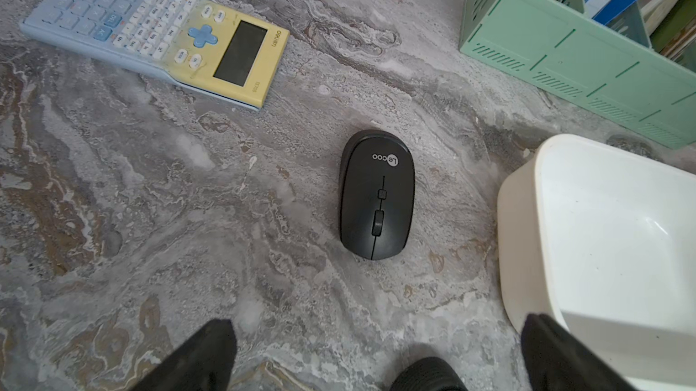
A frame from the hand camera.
the black mouse span across: 5 centimetres
the black mouse actual length: 9 centimetres
estimated depth of the black mouse: 22 centimetres
the black mouse at column 378, row 178 distance from the calculator at column 113, row 14: 22 centimetres
